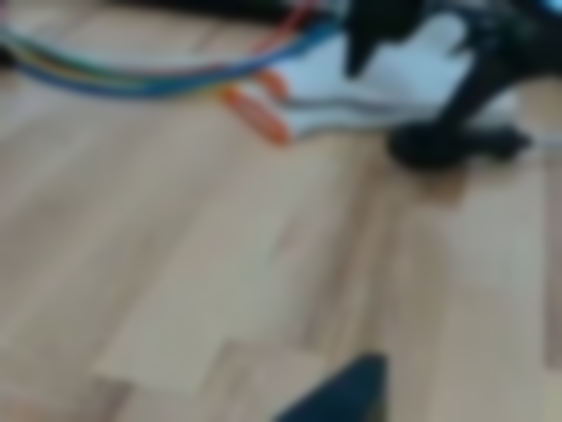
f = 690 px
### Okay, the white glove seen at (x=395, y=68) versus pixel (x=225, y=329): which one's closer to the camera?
pixel (x=225, y=329)

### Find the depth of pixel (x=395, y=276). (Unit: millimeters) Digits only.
327

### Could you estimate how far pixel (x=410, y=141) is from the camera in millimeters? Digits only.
398

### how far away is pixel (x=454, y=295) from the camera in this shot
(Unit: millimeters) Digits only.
315

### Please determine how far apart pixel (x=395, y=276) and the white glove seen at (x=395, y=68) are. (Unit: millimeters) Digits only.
207

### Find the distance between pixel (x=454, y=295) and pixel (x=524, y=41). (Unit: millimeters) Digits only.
120

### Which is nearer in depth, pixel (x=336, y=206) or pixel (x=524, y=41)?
pixel (x=524, y=41)

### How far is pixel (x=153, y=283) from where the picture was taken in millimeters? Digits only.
328

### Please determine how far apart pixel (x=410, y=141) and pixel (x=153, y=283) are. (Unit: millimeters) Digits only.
167

